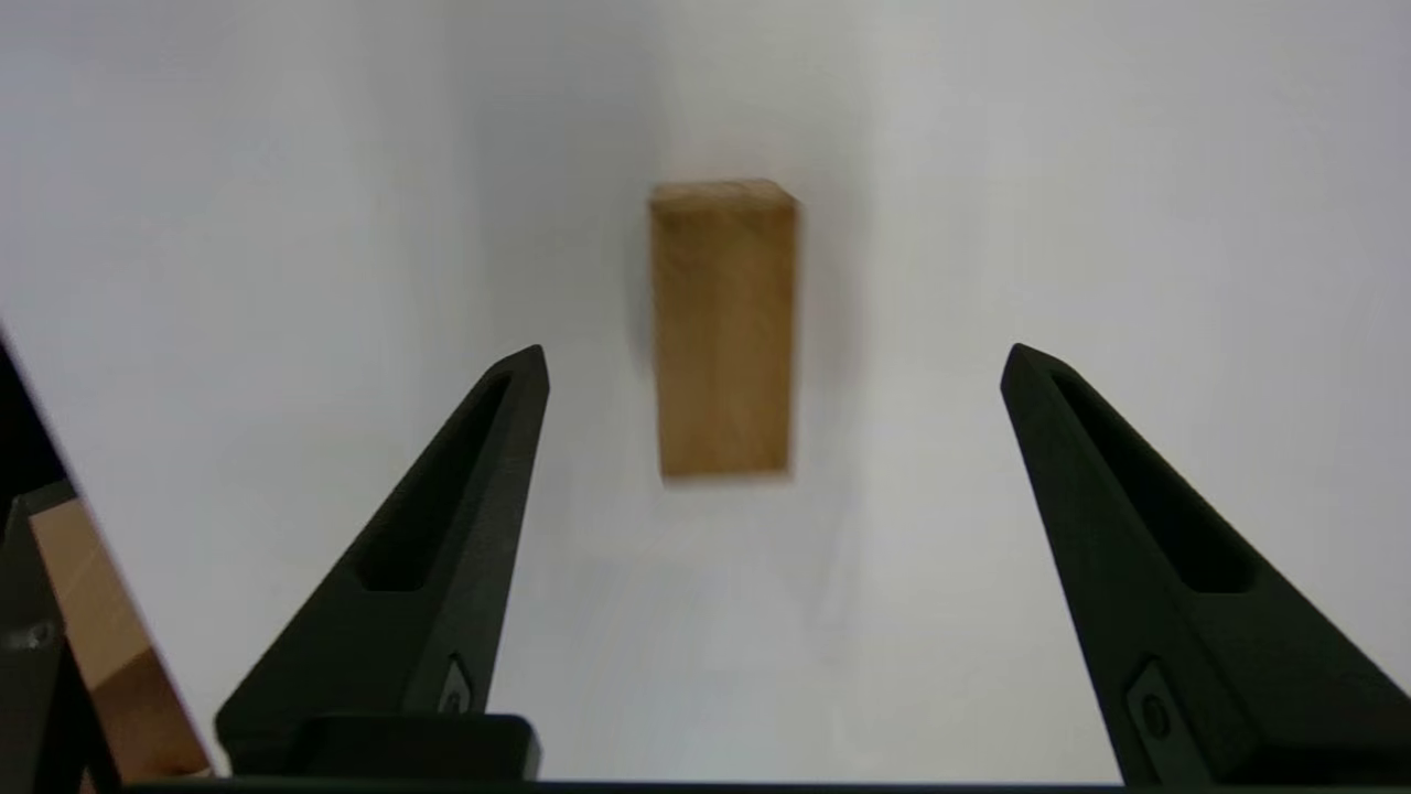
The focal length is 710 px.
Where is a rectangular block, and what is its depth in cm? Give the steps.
Location: (722, 222)
Endpoints: (655, 330), (793, 326)
Apparent size = sqrt((793 - 655)^2 + (330 - 326)^2) = 138 px
Actual size: about 3.0 cm
Depth = focal length * actual size / apparent size = 710 * 3.0 / 138 = 15.4 cm
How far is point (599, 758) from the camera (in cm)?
24.4
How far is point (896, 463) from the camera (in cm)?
21.6
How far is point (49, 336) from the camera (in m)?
0.180
